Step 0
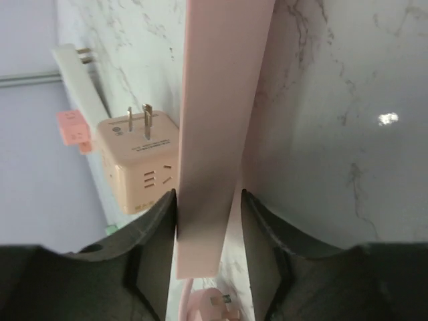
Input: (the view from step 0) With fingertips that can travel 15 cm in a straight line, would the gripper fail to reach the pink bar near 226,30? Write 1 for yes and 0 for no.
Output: 0
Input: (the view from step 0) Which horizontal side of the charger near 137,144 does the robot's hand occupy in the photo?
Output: right
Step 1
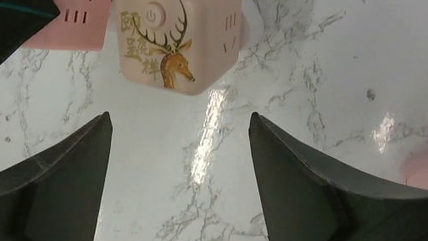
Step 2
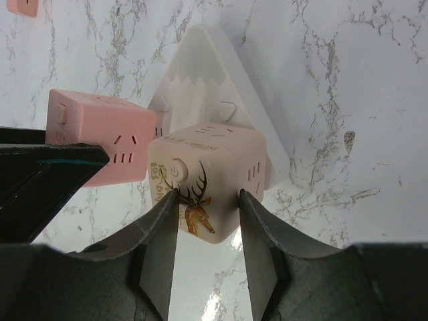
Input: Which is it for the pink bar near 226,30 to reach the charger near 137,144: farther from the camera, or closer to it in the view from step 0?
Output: farther
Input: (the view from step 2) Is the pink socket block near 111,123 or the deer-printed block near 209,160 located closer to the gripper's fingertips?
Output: deer-printed block
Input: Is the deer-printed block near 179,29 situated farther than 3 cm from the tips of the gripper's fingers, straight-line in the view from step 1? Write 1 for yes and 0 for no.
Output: 1
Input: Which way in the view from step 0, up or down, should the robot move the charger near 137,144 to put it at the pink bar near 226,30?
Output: up
